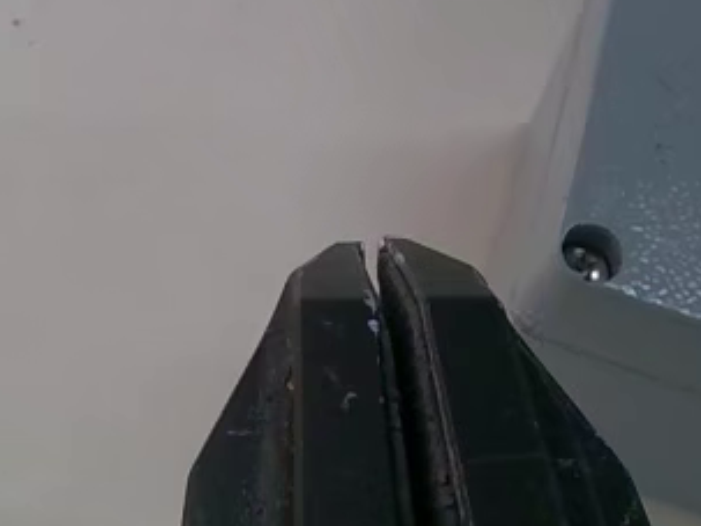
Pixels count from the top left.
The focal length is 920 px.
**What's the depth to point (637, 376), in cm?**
12.0

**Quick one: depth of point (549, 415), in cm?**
7.0

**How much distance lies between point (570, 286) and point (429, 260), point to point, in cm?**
2.4

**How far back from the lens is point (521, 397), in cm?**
6.9

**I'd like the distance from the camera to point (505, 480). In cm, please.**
6.3

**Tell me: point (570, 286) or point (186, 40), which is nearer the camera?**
point (570, 286)

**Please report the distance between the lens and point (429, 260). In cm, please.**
9.2

